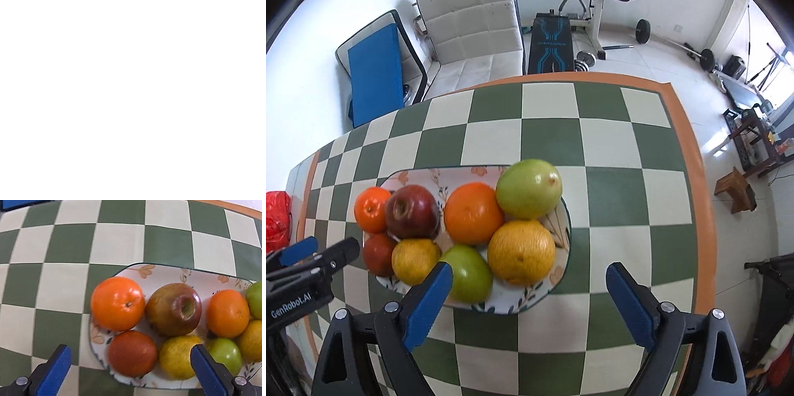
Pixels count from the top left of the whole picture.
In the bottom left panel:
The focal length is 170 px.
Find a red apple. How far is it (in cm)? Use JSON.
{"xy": [174, 309], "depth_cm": 16.7}
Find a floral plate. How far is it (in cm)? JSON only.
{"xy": [145, 273], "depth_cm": 22.1}
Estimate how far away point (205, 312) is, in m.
0.223
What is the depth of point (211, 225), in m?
0.259
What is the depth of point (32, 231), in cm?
25.9
